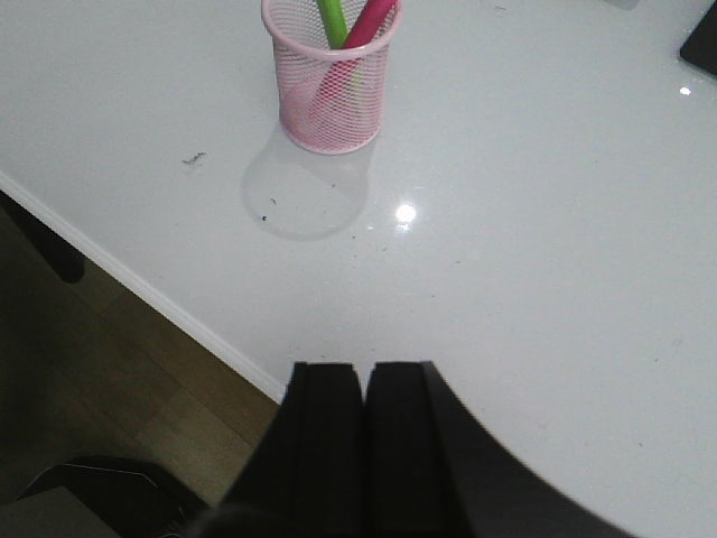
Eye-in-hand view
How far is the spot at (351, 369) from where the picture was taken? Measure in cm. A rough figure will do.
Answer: I'd estimate 11 centimetres.
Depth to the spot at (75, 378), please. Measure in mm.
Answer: I'd estimate 1091 millimetres.
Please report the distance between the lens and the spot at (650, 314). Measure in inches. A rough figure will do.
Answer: 15 inches, roughly.
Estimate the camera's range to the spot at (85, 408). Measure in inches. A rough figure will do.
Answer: 42 inches or so.
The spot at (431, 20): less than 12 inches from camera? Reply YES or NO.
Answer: NO.
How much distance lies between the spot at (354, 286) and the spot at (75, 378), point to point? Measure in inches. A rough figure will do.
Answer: 37 inches or so.
